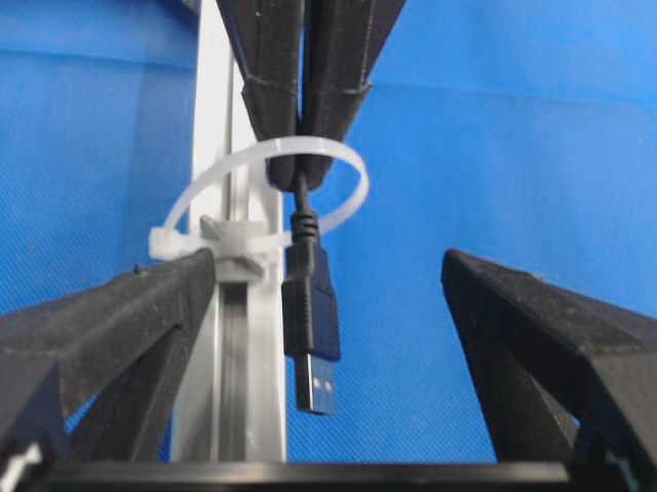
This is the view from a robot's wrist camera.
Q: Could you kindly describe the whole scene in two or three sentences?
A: A silver metal bar stands upright against a blue surface, with a translucent white plastic tie looped in front of it. A black cable end with a metal USB plug hangs down near the bar, below some larger black parts at the top. Two dark gripper fingers reach in from the lower left and lower right, with the plug between them.
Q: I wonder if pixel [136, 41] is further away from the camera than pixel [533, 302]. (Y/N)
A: Y
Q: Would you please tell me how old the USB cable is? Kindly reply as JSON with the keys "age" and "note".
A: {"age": null, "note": "The age of the USB cable can't be told from the photo."}
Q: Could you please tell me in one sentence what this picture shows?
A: A black USB cable plug hangs in front of a silver metal bar, with a white plastic tie looped around it and dark gripper fingers on either side against a blue background.
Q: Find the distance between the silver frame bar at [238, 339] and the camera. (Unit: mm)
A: 173
